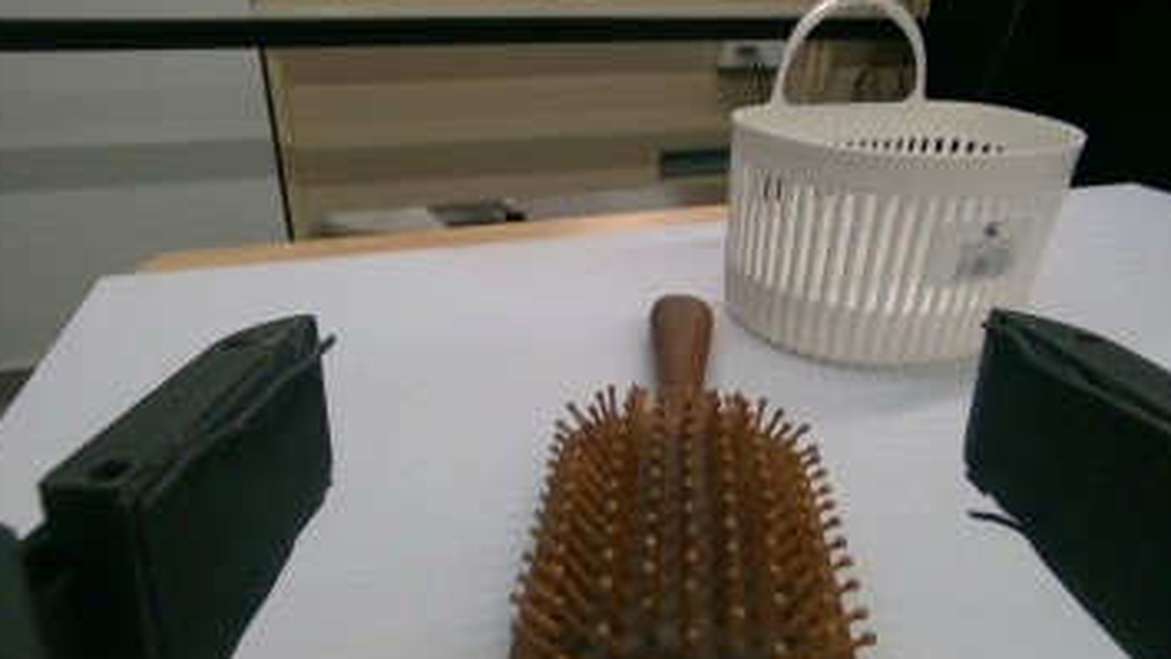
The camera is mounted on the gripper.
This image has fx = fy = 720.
Could you check which is nearer to the camera, the basket at pixel (894, 226) or the hairbrush at pixel (683, 541)? hairbrush
How wide is the basket at pixel (894, 226) from the gripper's point of view, in mm? Roughly is fine. Digits only. 158
What is the true 3D distance from the basket at pixel (894, 226) to the hairbrush at pixel (683, 541), in mm? Roughly is fine. Digits only. 180
